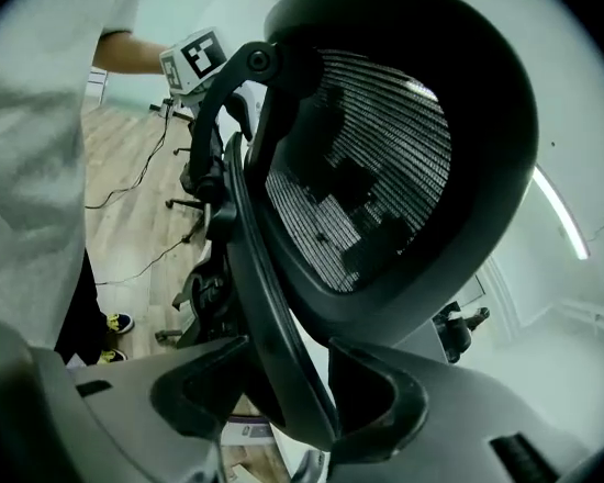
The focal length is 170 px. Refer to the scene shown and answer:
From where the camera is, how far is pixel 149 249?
0.847 metres

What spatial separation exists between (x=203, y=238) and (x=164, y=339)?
2.731 feet

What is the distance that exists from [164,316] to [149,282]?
235 mm

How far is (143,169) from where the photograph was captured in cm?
111.9

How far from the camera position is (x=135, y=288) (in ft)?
2.186

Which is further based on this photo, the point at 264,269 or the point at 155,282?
the point at 155,282

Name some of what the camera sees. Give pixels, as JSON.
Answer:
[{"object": "frame bar", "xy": [261, 291]}]

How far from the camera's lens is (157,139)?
1.457 metres

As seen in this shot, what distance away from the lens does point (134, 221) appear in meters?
0.853

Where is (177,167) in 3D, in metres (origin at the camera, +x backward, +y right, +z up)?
(-1.452, -1.336, 0.845)

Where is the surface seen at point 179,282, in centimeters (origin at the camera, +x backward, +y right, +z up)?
(-89.3, -79.9, -26.3)

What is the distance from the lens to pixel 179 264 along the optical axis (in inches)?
38.06

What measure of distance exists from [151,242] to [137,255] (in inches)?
5.54

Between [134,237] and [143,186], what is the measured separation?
577 millimetres

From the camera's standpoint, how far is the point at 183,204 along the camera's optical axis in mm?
1163

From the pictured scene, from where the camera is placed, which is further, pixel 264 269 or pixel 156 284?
pixel 156 284

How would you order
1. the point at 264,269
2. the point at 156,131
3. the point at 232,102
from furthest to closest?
the point at 156,131 > the point at 232,102 > the point at 264,269

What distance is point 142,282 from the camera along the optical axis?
71.3cm
